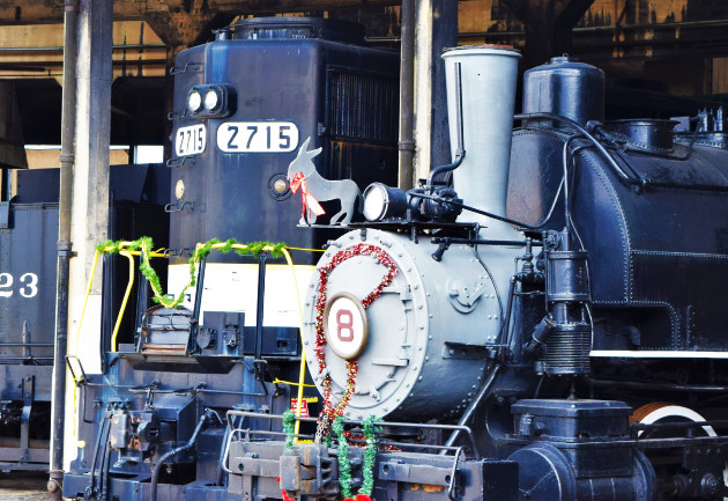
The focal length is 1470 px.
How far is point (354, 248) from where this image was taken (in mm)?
8759

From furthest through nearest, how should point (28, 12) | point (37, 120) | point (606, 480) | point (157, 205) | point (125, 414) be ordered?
point (37, 120) → point (28, 12) → point (157, 205) → point (125, 414) → point (606, 480)

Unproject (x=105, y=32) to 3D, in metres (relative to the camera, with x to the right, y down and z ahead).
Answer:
(-2.29, -1.93, 12.89)

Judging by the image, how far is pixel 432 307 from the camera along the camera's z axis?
8.37m

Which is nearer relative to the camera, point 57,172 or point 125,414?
point 125,414

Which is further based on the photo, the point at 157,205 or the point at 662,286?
the point at 157,205

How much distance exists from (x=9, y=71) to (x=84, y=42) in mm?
10288

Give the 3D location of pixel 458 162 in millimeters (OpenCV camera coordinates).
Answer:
(563, -527, 8828)

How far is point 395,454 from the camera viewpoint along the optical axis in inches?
325

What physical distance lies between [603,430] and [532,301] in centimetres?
87

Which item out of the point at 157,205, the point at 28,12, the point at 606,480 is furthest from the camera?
the point at 28,12

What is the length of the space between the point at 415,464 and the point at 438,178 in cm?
182

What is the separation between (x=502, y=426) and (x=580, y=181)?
1584mm

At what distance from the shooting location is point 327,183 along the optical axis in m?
9.49

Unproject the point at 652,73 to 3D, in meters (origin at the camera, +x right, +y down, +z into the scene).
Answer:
(3.74, -2.30, 19.24)

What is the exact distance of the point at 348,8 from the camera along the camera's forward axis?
56.8 ft

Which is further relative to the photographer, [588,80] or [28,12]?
[28,12]

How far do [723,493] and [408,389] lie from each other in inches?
89.0

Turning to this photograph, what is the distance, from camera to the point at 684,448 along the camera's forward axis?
9.12 metres

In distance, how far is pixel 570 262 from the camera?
343 inches

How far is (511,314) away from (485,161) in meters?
0.94

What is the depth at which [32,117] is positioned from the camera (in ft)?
90.2

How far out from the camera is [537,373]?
8805 mm
